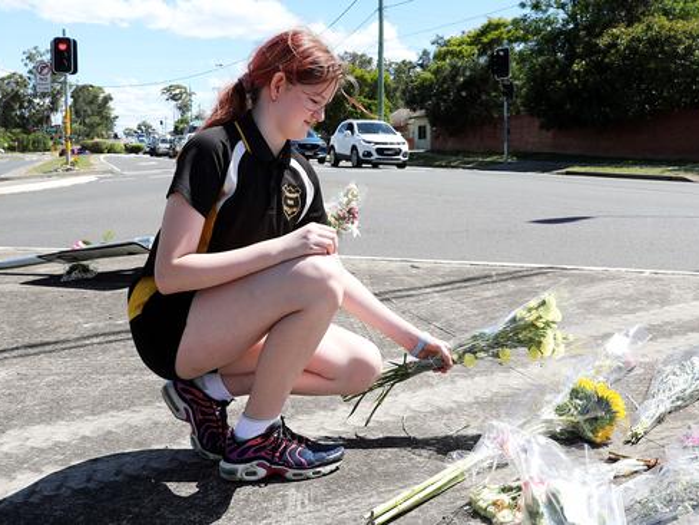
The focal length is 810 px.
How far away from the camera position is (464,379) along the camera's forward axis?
3.63 metres

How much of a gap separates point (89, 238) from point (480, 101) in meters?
37.8

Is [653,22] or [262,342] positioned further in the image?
[653,22]

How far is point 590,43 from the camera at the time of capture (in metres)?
33.4

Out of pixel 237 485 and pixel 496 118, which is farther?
pixel 496 118

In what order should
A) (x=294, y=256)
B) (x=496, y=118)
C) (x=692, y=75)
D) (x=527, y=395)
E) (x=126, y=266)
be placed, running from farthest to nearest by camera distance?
(x=496, y=118) > (x=692, y=75) > (x=126, y=266) > (x=527, y=395) > (x=294, y=256)

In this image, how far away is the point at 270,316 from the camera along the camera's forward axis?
2.44 m

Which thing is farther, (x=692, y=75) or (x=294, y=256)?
(x=692, y=75)

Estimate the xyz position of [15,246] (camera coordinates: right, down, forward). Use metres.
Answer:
(-3.48, -0.17, 8.54)

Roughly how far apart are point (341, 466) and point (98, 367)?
165 centimetres

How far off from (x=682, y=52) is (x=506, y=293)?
28.6 metres

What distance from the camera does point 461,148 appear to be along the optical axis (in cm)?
4725

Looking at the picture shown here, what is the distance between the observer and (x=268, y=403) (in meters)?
2.52

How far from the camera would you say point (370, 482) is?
256 cm

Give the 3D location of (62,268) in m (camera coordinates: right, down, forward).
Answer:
(-2.30, 0.05, 6.56)

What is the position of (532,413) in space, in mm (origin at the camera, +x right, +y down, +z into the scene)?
(661, 547, 2897)

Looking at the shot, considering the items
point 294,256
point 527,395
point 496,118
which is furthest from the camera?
point 496,118

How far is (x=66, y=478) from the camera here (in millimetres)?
2620

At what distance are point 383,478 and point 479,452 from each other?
327 millimetres

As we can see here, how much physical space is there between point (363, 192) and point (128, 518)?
7.14ft

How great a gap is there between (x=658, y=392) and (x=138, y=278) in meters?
1.96

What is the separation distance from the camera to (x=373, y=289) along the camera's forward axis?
220 inches

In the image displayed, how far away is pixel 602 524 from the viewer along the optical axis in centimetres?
193
